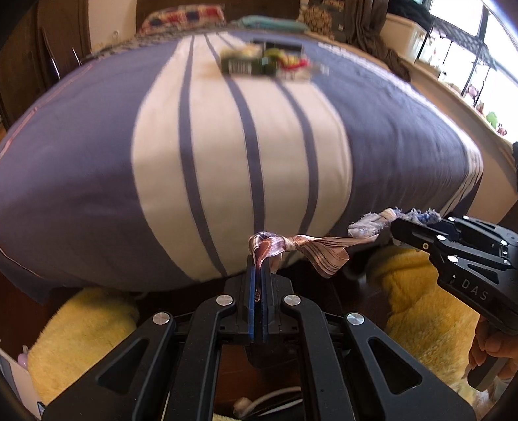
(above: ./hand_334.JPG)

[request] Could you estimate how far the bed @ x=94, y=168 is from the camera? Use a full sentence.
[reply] The z-distance from the camera to the bed @ x=94, y=168 is 5.1 inches.
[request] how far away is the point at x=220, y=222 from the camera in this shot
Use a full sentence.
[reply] The distance between the lens and the point at x=220, y=222 is 7.1 inches.
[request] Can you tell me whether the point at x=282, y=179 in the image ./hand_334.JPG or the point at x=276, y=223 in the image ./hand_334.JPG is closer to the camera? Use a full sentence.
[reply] Of the two, the point at x=282, y=179 in the image ./hand_334.JPG and the point at x=276, y=223 in the image ./hand_334.JPG, the one nearest the camera is the point at x=282, y=179 in the image ./hand_334.JPG.
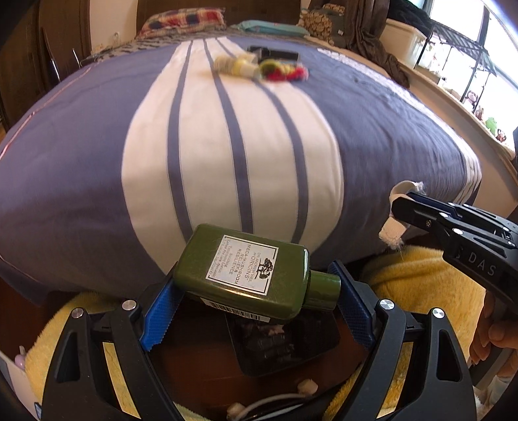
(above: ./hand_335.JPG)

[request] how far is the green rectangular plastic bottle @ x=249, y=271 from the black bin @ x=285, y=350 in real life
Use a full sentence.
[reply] From the black bin @ x=285, y=350 to the green rectangular plastic bottle @ x=249, y=271 it is 20.1 inches.
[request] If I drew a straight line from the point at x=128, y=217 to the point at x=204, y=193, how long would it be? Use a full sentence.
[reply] From the point at x=128, y=217 to the point at x=204, y=193 it is 2.8 inches.
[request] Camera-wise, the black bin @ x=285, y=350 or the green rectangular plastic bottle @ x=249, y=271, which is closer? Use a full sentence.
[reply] Comparing how far the black bin @ x=285, y=350 and the green rectangular plastic bottle @ x=249, y=271 are from the camera, the nearer is the green rectangular plastic bottle.
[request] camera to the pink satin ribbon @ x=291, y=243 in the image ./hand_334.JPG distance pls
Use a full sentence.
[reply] Measured from the camera, the pink satin ribbon @ x=291, y=243 in the image ./hand_334.JPG is 5.1 inches away.
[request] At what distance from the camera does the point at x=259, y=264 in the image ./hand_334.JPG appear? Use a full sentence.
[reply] The image puts the point at x=259, y=264 in the image ./hand_334.JPG at a depth of 4.2 inches.
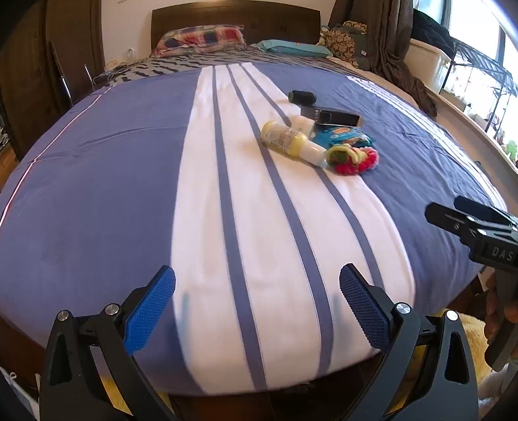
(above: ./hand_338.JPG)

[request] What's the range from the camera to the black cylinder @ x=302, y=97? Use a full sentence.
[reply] From where the picture was taken, the black cylinder @ x=302, y=97 is about 13.4 inches away.
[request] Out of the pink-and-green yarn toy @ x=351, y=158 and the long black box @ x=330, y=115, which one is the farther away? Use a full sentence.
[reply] Of the pink-and-green yarn toy @ x=351, y=158 and the long black box @ x=330, y=115, the one farther from the camera is the long black box.
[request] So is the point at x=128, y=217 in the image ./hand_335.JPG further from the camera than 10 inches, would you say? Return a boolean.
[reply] False
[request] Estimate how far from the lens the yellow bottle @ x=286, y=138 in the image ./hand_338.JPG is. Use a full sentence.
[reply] Measured from the camera, the yellow bottle @ x=286, y=138 in the image ./hand_338.JPG is 8.7 inches away.
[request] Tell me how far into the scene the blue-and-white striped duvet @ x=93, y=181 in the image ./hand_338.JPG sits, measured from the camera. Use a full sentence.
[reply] The range from the camera to the blue-and-white striped duvet @ x=93, y=181 in the image ./hand_338.JPG is 7.6 inches.
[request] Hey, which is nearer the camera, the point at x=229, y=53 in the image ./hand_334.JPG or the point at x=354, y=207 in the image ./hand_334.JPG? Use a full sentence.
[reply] Depth-wise, of the point at x=229, y=53 in the image ./hand_334.JPG and the point at x=354, y=207 in the image ./hand_334.JPG, the nearer is the point at x=354, y=207 in the image ./hand_334.JPG.
